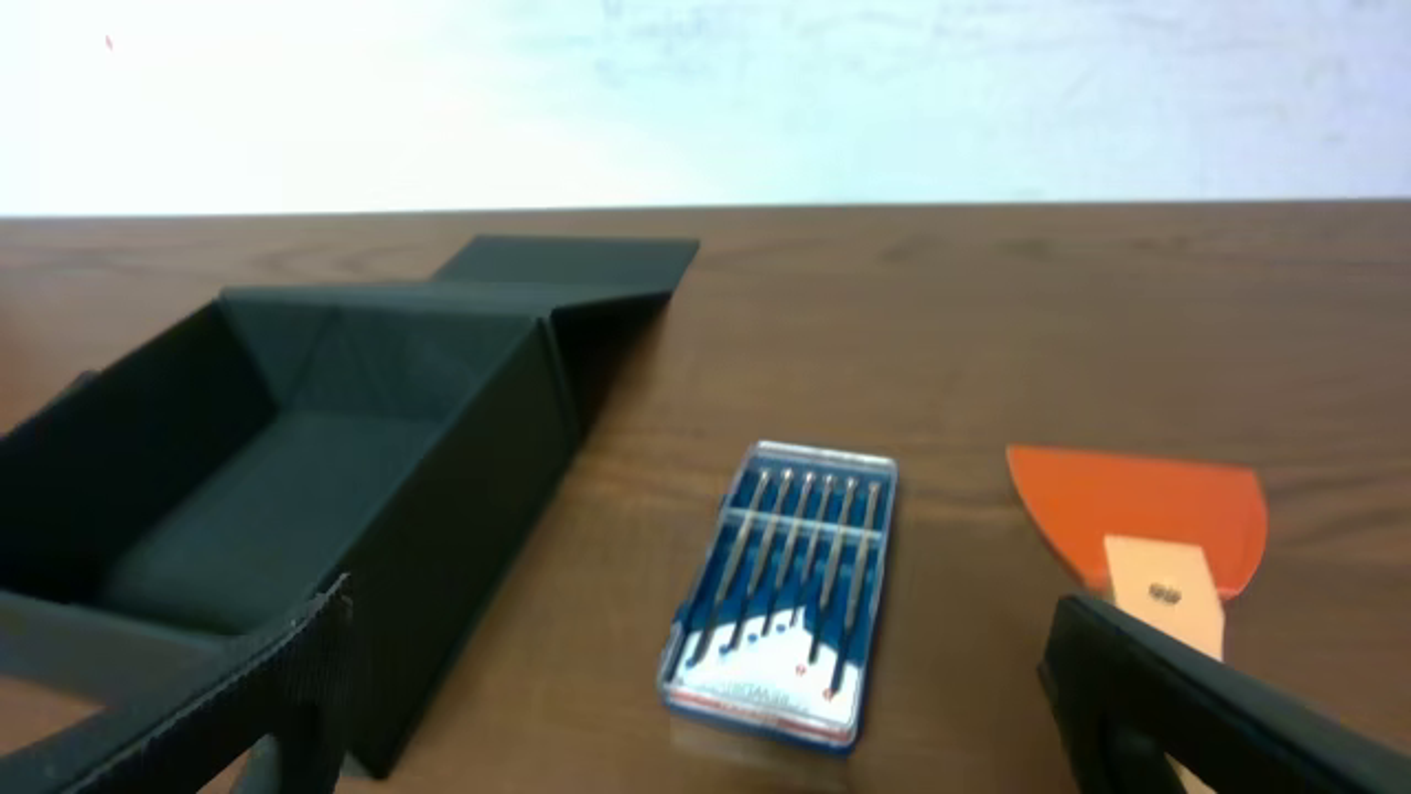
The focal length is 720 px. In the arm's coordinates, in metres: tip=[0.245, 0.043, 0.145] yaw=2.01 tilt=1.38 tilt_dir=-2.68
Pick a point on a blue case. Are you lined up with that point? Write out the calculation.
Blue case: at (772, 680)
Where the gripper would land if lowered vertically: below the image
Error right in the image ~ 0.008 m
Error up in the image ~ 0.095 m
Image right, in the arm's axes = (cos(yaw), sin(yaw)) = (cos(2.01), sin(2.01)) = (-0.425, 0.905)
Image up, in the arm's axes = (-sin(yaw), cos(yaw)) = (-0.905, -0.425)
Move = error right * image right + error up * image up = 0.008 * (-0.425, 0.905) + 0.095 * (-0.905, -0.425) = (-0.089, -0.033) m
Target = tip + move = (0.245, 0.043) + (-0.089, -0.033) = (0.156, 0.010) m
Length of the move = sqrt((-0.089)**2 + (-0.033)**2) = 0.095 m
Lined up (within 0.02 m)? 0.095 >= 0.02, so no
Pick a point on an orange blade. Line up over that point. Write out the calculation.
Orange blade: at (1094, 495)
Where the gripper would land if lowered vertically: below the image
Error right in the image ~ 0.150 m
Error up in the image ~ 0.165 m
Image right, in the arm's axes = (cos(yaw), sin(yaw)) = (cos(2.01), sin(2.01)) = (-0.425, 0.905)
Image up, in the arm's axes = (-sin(yaw), cos(yaw)) = (-0.905, -0.425)
Move = error right * image right + error up * image up = 0.150 * (-0.425, 0.905) + 0.165 * (-0.905, -0.425) = (-0.213, 0.066) m
Target = tip + move = (0.245, 0.043) + (-0.213, 0.066) = (0.032, 0.109) m
Length of the move = sqrt((-0.213)**2 + 0.066**2) = 0.223 m
Lined up before the move (within 0.02 m)? 0.223 >= 0.02, so no
